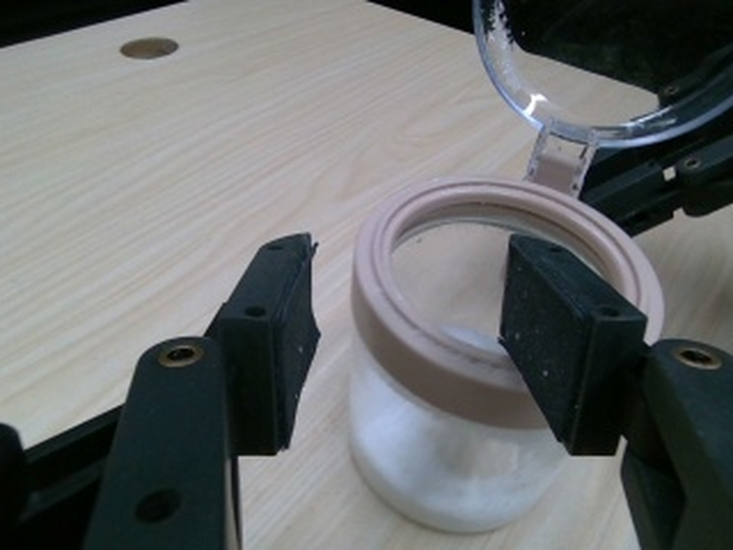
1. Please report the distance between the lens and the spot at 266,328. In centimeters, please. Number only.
8
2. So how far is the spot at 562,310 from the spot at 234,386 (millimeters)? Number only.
55
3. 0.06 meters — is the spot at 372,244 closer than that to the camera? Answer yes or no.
no
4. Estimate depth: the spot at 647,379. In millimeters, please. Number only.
72
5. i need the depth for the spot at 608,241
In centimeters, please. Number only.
13
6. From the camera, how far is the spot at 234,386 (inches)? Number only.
3
